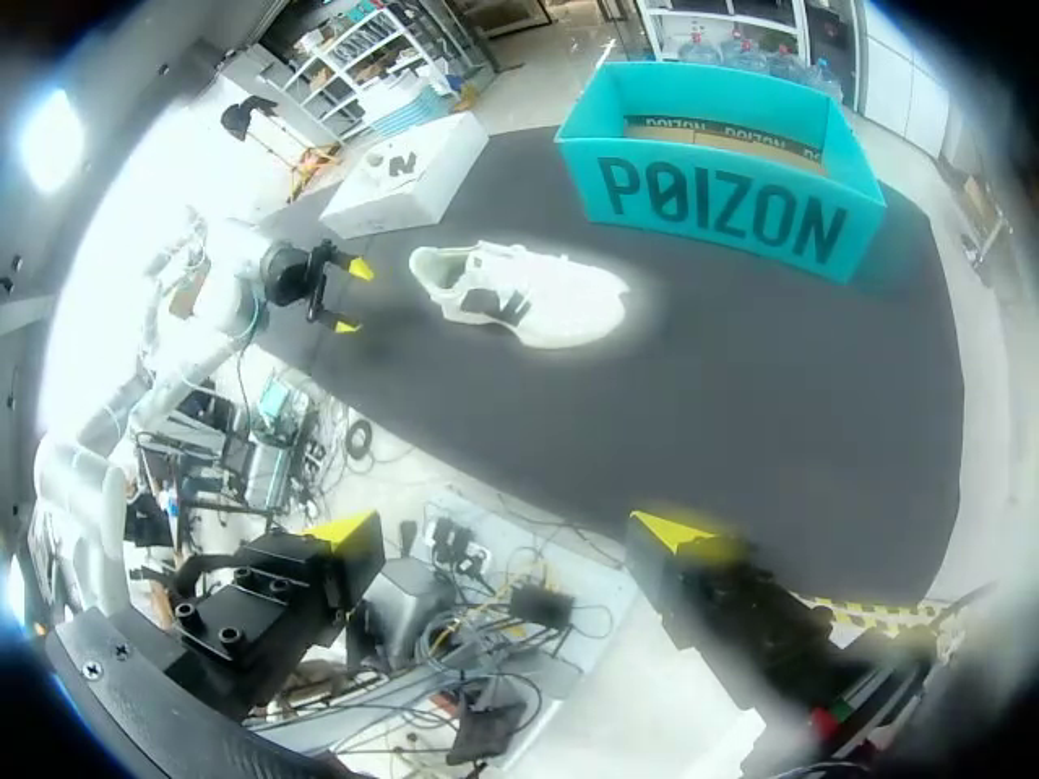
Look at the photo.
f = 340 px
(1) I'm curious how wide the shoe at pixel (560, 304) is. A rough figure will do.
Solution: Maybe 0.09 meters.
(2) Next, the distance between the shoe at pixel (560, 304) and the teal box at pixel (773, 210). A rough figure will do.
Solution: About 0.29 meters, straight-line.
